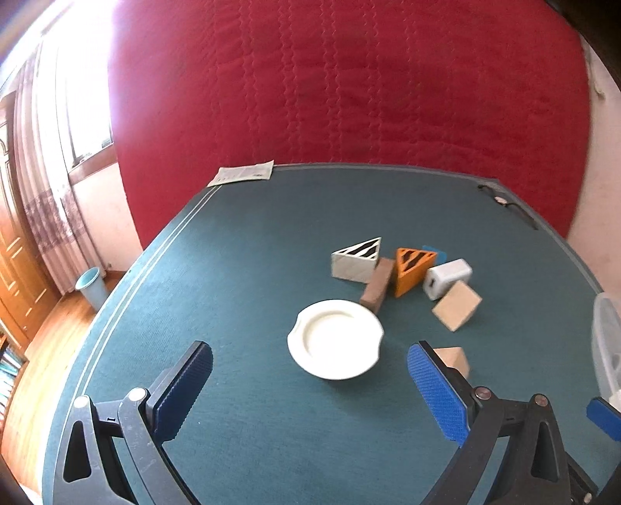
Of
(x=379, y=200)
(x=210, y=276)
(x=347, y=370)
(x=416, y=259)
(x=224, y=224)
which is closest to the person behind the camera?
(x=347, y=370)

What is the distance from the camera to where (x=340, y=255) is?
22.2 centimetres

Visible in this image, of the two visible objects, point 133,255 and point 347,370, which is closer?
point 347,370

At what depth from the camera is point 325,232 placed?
30.8cm

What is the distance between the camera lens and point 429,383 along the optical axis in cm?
8.4

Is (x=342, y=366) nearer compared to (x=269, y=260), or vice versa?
(x=342, y=366)

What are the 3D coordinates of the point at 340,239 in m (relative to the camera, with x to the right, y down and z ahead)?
(0.034, -0.043, 0.296)

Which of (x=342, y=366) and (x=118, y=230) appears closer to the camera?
(x=342, y=366)

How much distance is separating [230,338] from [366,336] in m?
0.112

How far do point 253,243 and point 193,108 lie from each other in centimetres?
51.4

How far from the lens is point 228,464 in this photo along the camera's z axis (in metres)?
0.113

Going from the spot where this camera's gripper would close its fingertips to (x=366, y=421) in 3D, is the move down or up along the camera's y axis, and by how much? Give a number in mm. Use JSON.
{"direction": "down", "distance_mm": 63}

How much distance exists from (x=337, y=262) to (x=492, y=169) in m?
0.629

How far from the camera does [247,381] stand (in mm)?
161

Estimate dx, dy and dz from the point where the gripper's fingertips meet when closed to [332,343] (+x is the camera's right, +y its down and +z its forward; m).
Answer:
(0.014, 0.014, 0.032)

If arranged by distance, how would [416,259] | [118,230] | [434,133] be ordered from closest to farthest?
[416,259] < [434,133] < [118,230]

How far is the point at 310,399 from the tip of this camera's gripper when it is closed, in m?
0.056

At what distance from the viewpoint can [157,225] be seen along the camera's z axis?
0.714 metres

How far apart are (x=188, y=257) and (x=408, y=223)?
306mm

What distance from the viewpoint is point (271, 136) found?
531 mm

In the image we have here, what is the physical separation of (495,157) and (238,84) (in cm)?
71.7

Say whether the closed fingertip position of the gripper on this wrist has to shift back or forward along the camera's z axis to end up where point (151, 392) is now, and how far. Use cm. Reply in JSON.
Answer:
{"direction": "back", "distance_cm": 6.8}

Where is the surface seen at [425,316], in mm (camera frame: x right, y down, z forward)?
(101, 39, 198)

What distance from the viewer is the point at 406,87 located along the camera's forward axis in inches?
16.48

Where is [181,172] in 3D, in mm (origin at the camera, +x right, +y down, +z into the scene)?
(-391, -301, 595)

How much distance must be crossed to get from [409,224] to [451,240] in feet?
0.211

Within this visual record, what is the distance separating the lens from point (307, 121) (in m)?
0.503
